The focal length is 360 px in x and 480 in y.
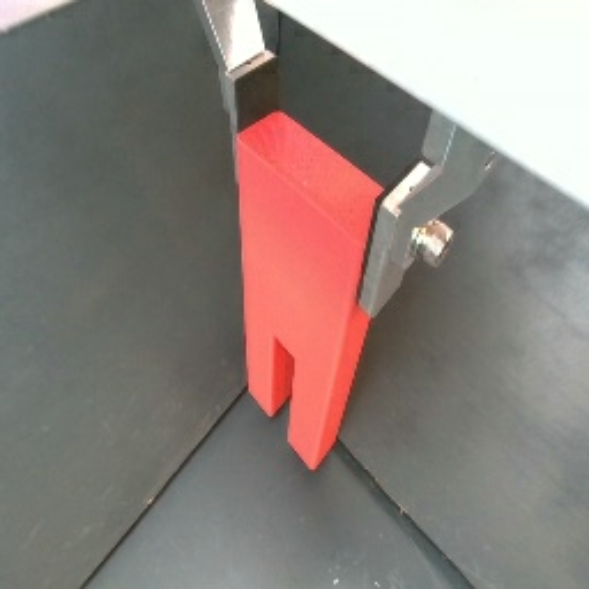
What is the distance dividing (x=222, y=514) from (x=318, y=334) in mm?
128

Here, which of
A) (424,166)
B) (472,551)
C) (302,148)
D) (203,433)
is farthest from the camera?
(203,433)

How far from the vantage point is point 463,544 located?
0.681 feet

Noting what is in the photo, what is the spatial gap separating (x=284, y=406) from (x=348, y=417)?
50 millimetres

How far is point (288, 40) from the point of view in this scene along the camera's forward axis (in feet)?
0.874

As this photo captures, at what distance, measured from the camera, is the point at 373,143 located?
0.770 ft

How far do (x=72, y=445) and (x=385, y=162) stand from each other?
22.7 cm

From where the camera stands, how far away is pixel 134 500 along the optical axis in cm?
22.3

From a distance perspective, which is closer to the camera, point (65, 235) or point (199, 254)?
point (65, 235)

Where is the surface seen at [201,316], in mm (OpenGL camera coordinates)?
(-58, -10, -245)

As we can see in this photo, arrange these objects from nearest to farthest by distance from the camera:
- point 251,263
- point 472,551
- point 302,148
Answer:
point 302,148
point 251,263
point 472,551

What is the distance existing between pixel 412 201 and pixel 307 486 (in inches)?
7.11

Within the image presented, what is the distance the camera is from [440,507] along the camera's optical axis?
0.701 ft

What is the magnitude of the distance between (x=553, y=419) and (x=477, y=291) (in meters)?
0.063

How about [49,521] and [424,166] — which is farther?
[49,521]

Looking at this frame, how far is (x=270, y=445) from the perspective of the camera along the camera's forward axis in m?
0.254

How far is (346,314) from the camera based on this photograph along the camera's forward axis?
145 mm

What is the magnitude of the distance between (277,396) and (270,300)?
0.078 metres

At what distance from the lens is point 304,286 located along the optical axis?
0.519 feet

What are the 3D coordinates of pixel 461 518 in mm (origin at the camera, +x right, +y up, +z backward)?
(101, -97, -208)

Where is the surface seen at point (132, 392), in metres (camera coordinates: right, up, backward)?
(-0.096, -0.044, -0.221)

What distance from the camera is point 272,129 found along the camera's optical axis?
5.97 inches

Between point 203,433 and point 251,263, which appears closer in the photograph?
point 251,263
